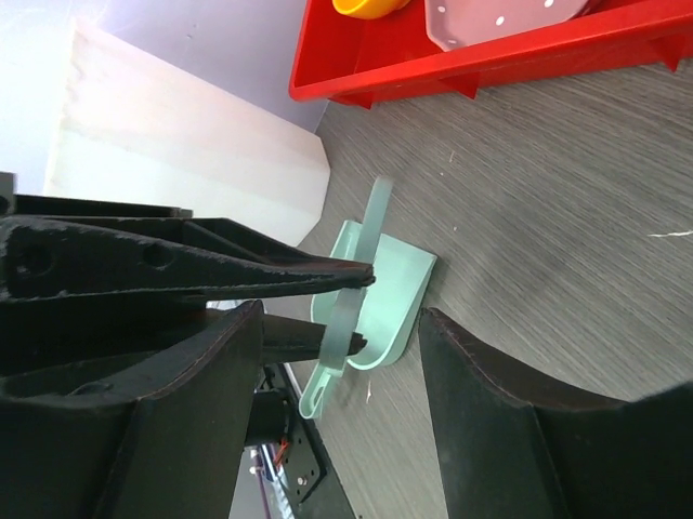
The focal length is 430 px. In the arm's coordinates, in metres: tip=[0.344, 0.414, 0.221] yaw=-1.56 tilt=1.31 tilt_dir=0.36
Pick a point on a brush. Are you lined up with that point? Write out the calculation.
Brush: at (352, 293)
Going straight down, the gripper lands at: (590, 339)
Error right in the image ≈ -0.010 m
Error up in the image ≈ 0.009 m
Image right, in the arm's axes = (cos(yaw), sin(yaw)) = (cos(-1.56), sin(-1.56)) = (0.011, -1.000)
Image up, in the arm's axes = (-sin(yaw), cos(yaw)) = (1.000, 0.011)
Move = error right × image right + error up × image up = -0.010 × (0.011, -1.000) + 0.009 × (1.000, 0.011) = (0.009, 0.010) m
Goal = tip + move = (0.344, 0.414) + (0.009, 0.010) = (0.353, 0.424) m
Distance to move = √(0.009² + 0.010²) = 0.013 m
Lined up (within 0.02 m)? 0.013 < 0.02, so yes
